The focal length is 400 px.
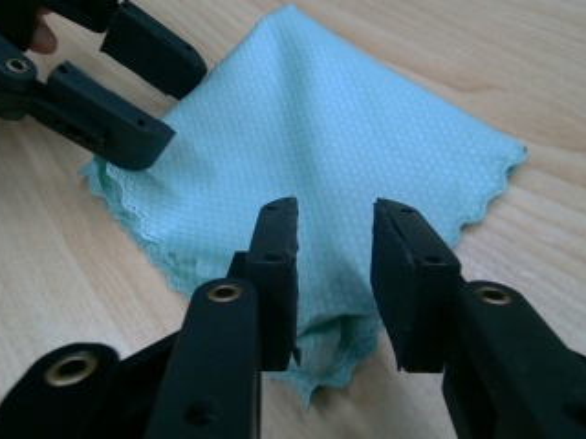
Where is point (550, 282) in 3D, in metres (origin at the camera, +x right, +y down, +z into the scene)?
(0.079, 0.019, 0.119)

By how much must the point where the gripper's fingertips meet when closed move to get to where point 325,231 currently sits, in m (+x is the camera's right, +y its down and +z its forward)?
(-0.002, -0.003, 0.011)

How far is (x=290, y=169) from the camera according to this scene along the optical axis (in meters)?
0.15

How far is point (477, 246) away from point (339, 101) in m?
0.08

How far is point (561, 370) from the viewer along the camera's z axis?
50mm

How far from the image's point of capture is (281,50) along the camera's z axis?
0.17 m

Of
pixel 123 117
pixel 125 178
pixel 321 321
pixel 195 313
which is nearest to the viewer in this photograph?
pixel 195 313

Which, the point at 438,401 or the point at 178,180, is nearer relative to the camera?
the point at 438,401

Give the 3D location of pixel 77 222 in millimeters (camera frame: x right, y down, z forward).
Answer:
(-83, 1, 155)

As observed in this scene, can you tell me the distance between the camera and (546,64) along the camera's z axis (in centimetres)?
17.3

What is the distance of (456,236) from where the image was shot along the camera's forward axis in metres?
0.13

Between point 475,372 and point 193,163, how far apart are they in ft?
0.41

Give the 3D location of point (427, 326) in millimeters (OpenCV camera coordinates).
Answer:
(25, 20, 72)

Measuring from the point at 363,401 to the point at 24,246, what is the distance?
13.5cm

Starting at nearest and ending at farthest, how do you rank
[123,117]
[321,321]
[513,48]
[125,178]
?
[321,321], [123,117], [125,178], [513,48]

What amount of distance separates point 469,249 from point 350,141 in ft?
0.19

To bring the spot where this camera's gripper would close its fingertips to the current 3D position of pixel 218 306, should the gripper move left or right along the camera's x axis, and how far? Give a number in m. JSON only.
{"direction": "left", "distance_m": 0.024}

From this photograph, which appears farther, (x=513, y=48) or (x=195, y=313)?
(x=513, y=48)

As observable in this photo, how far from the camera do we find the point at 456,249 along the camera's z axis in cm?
12.9

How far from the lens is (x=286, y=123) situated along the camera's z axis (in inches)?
6.28

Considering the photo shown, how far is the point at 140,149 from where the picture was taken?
5.41 inches

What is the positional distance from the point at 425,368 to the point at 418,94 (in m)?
0.12

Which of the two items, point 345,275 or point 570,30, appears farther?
point 570,30

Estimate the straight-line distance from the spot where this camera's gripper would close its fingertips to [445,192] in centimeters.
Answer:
5.2

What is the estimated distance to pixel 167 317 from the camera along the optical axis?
0.424 feet

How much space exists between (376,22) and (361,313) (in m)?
0.17

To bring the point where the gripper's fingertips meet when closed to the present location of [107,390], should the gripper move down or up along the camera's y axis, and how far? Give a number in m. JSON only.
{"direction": "down", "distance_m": 0.016}
